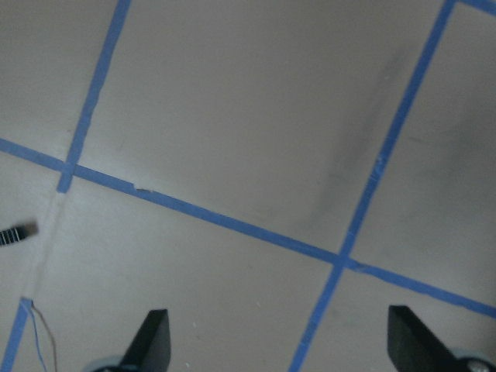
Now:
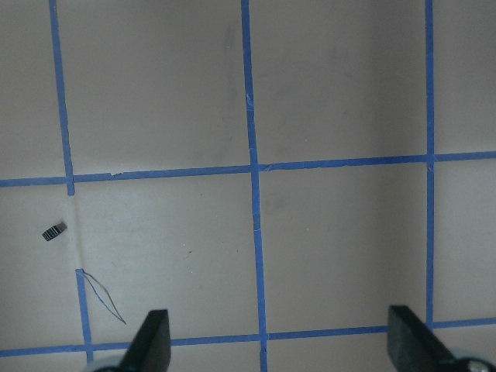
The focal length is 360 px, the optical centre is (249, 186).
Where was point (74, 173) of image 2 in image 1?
[80, 162]
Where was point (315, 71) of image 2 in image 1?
[484, 165]
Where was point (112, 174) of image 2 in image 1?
[136, 187]
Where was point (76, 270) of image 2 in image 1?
[22, 299]
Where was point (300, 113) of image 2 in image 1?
[437, 213]
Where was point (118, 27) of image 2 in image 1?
out of view
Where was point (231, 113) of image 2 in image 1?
[344, 172]
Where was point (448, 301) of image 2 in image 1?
out of view
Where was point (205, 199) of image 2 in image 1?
[253, 276]
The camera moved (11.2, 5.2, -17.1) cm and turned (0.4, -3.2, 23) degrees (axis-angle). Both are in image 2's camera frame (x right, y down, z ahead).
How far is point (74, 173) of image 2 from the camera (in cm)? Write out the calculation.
Match in image 1: (80, 162)
Lens distortion: small
Corrected for the turn = (80, 162) rotated by (-0.4, 3.2, -23) degrees = (108, 227)
Parallax in y = 227 - 173 = 54 px
Pixels from centre = 227 - 186 = 41 px
Depth = (focal length * move down - pixels from centre * move ahead) / parallax = (360 * 5.2 - 41 * (-17.1)) / 54 = (1872 - (-701.1)) / 54 = 2573.1 / 54 = 47.6 cm
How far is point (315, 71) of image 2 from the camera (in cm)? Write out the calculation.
Match in image 1: (484, 165)
Lens distortion: small
Corrected for the turn = (484, 165) rotated by (-0.4, 3.2, -23) degrees = (485, 69)
Parallax in x = 485 - 315 = 170 px
Pixels from centre = 485 - 249 = 236 px
Depth = (focal length * move right - pixels from centre * move ahead) / parallax = (360 * 11.2 - 236 * (-17.1)) / 170 = (4032 - (-4035.6)) / 170 = 8067.6 / 170 = 47.5 cm
